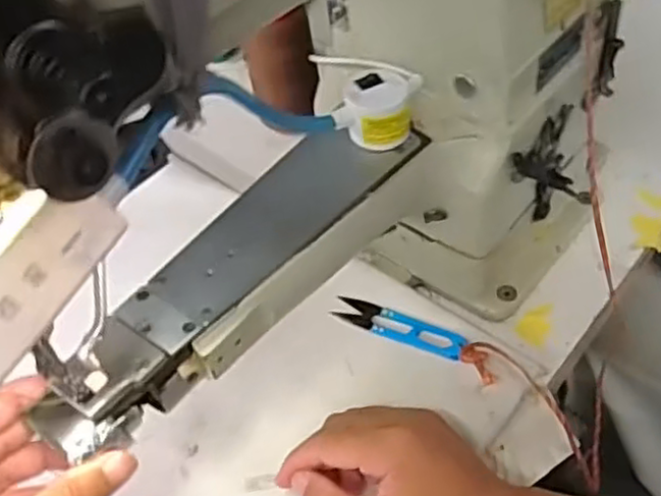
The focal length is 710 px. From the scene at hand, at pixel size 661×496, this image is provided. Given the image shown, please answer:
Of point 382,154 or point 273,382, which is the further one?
point 273,382

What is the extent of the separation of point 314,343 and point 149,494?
14.2 centimetres

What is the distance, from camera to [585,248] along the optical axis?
536mm

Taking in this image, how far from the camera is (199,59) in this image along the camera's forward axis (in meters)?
0.272

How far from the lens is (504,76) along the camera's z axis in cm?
39.7

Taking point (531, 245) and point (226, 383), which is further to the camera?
point (531, 245)

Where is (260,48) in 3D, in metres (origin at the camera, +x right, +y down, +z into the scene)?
(-0.053, -0.163, 0.627)

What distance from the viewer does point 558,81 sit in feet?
1.446

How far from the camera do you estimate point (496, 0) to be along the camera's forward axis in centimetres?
36.6

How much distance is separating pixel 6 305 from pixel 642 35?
692 millimetres

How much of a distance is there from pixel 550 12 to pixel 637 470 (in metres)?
0.566

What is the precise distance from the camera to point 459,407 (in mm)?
455

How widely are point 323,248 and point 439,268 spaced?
7.84 inches

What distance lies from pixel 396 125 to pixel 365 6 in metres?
0.082

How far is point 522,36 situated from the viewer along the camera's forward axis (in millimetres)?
392

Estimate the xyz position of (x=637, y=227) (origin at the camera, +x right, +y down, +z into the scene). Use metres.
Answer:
(0.254, -0.017, 0.556)

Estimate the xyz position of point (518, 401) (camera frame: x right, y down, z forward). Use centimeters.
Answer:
(12.9, 10.5, 46.1)

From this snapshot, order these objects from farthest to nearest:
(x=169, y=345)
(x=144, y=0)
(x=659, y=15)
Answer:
(x=659, y=15) → (x=169, y=345) → (x=144, y=0)

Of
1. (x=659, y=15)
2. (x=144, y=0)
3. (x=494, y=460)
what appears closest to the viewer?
(x=144, y=0)

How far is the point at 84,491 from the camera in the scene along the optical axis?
1.057 feet

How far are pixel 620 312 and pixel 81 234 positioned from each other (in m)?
0.651

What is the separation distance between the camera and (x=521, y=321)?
20.38 inches

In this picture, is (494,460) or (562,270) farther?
(562,270)
